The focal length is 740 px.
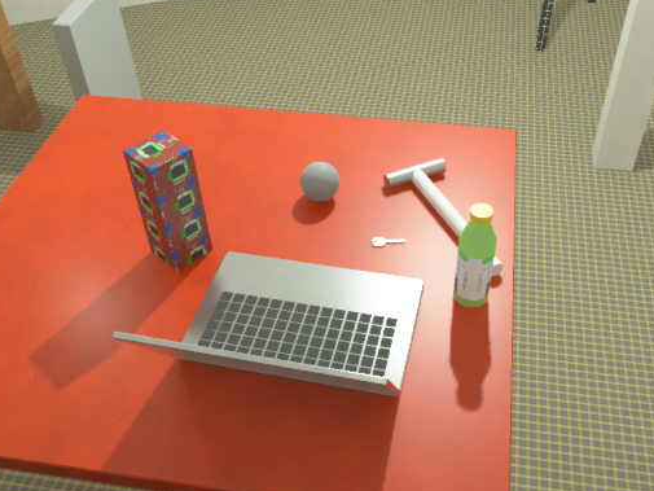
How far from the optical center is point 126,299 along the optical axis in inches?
44.09

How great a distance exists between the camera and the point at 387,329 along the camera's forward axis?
103.8 centimetres

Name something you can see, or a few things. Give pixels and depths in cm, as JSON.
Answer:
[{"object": "hammer", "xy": [433, 194], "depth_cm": 123.3}, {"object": "laptop", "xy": [302, 324], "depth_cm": 105.3}, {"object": "ball", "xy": [320, 182], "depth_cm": 122.2}, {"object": "bottle", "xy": [475, 258], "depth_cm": 101.1}]

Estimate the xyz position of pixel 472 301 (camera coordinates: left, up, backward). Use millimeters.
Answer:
(-211, -81, -1070)

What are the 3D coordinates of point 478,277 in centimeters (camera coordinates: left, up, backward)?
(-21.4, -4.6, -103.6)

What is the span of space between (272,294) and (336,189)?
0.24 metres

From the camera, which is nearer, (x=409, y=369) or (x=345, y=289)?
(x=409, y=369)

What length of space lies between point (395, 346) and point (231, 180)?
47.6 cm

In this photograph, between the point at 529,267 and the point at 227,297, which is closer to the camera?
the point at 227,297

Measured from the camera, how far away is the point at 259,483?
88.8 centimetres

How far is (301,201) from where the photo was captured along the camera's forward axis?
1271mm

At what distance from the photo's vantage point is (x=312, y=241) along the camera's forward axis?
1196mm

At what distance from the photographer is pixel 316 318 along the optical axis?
1.06 metres

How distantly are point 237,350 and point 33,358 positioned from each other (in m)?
0.29

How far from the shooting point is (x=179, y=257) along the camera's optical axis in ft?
3.75

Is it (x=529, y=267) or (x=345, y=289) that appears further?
(x=529, y=267)

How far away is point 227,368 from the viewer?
39.93 inches

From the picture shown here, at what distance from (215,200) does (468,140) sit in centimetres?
48.1
